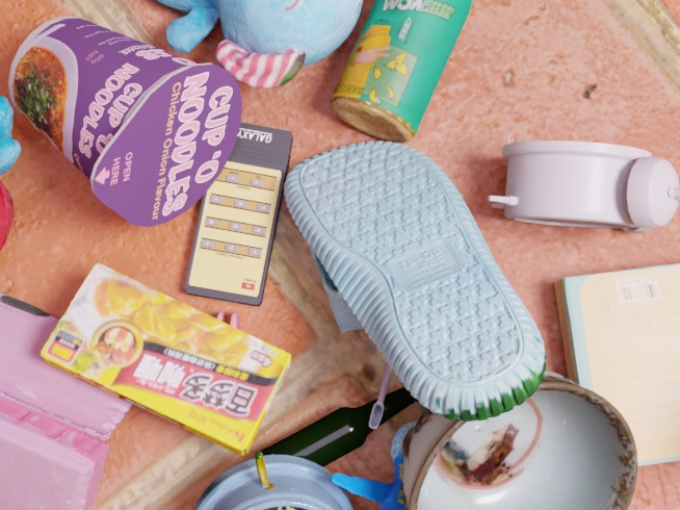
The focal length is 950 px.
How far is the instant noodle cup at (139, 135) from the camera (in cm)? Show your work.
Edges: (8, 76), (231, 152)
Real span parallel to the image plane ≈ 16.2 cm
Apparent span = √((231 - 8)² + (152 - 76)²) = 236 px
Distance = focal length · real span / apparent span = 950 · 16.2 / 236 = 65.2 cm
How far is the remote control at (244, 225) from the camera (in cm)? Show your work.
Edges: (255, 125), (222, 299)
Real span parallel to the image plane ≈ 13.2 cm
Apparent span = √((255 - 222)² + (299 - 125)²) = 177 px
Distance = focal length · real span / apparent span = 950 · 13.2 / 177 = 70.8 cm
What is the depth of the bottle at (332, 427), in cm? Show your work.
Edges: (280, 454), (403, 388)
Real span parallel to the image plane ≈ 10.1 cm
Apparent span = √((403 - 280)² + (454 - 388)²) = 140 px
Distance = focal length · real span / apparent span = 950 · 10.1 / 140 = 68.5 cm
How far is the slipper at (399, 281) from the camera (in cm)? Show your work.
Edges: (340, 147), (497, 415)
Real span parallel to the image plane ≈ 21.0 cm
Apparent span = √((497 - 340)² + (415 - 147)²) = 311 px
Distance = focal length · real span / apparent span = 950 · 21.0 / 311 = 64.1 cm
